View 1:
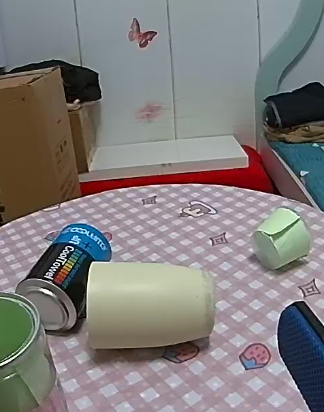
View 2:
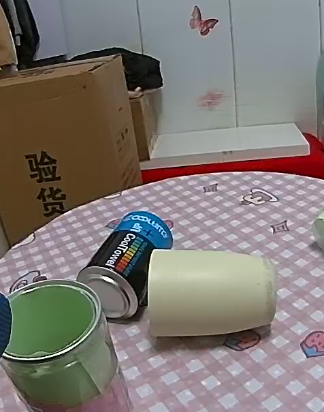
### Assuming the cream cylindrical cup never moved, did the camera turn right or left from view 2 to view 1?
right

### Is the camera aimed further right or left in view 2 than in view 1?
left

